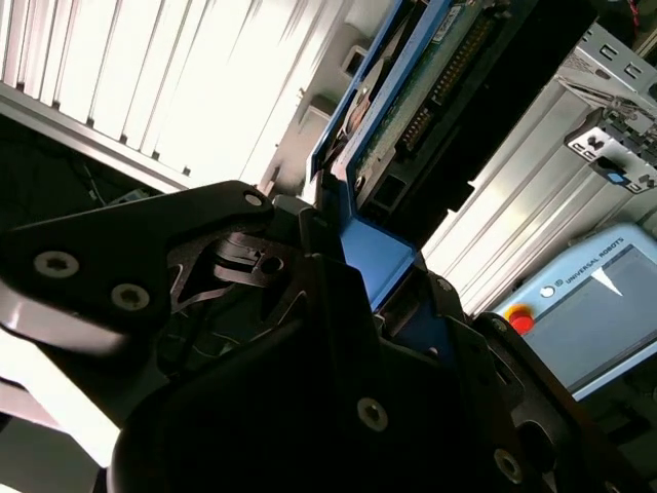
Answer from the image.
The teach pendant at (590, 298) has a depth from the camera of 52.2 cm.
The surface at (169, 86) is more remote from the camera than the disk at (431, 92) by 32.4 cm.
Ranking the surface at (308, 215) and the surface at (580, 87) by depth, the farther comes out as the surface at (580, 87).
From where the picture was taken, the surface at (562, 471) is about 8.9 cm away.
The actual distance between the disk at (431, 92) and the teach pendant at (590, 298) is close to 52.1 cm.
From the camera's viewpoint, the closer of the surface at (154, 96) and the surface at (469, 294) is the surface at (154, 96).
